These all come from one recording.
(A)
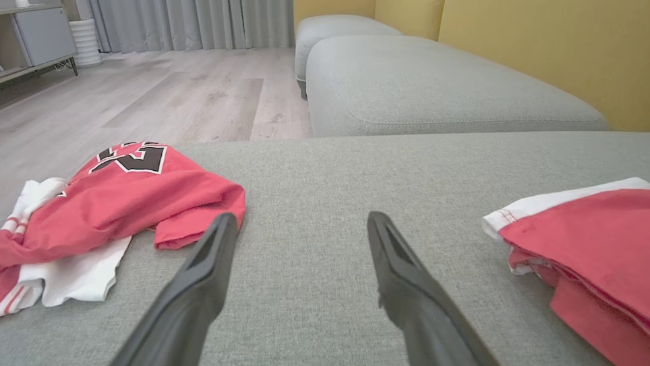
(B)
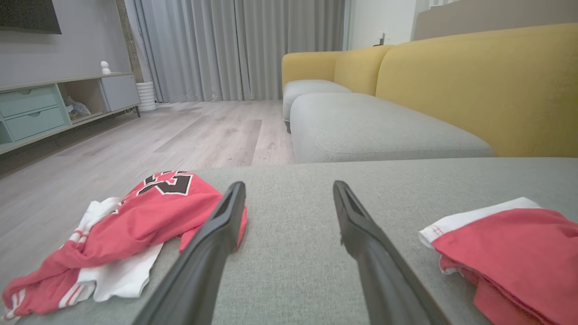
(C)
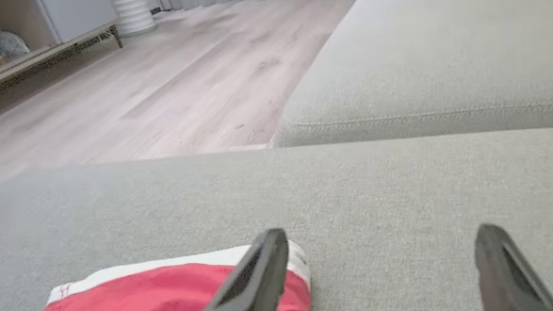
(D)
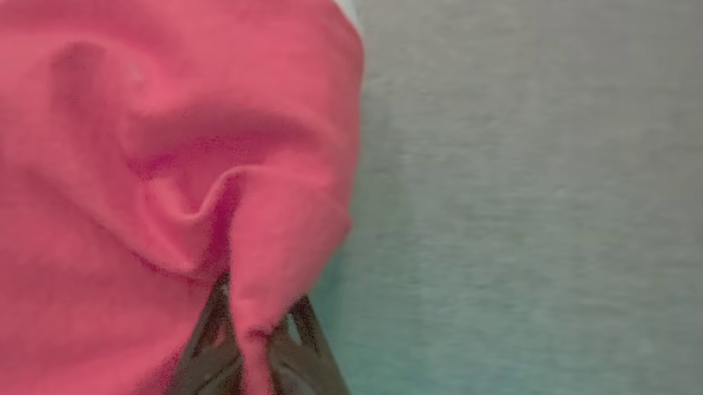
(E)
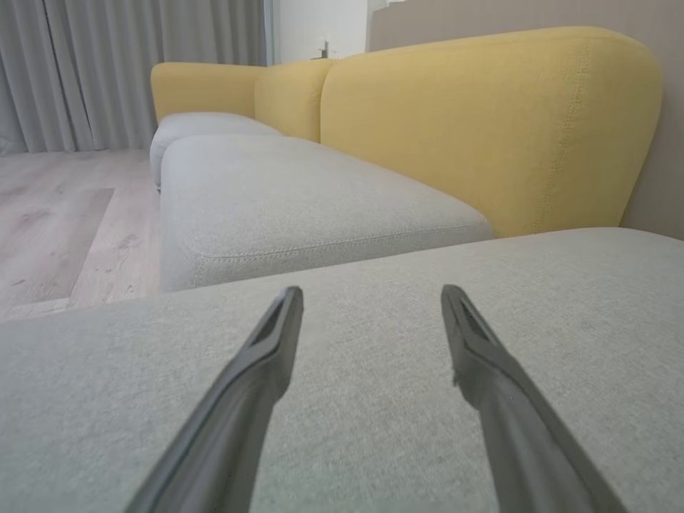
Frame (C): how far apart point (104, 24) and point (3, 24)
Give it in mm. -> 504
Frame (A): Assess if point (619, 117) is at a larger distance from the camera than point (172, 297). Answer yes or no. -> Yes
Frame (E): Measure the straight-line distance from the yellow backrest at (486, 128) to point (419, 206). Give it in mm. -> 248
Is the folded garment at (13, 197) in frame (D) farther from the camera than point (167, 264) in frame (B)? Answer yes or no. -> No
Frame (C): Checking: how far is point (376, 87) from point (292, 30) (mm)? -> 2107
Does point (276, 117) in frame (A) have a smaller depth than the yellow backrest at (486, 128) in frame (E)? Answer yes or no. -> No
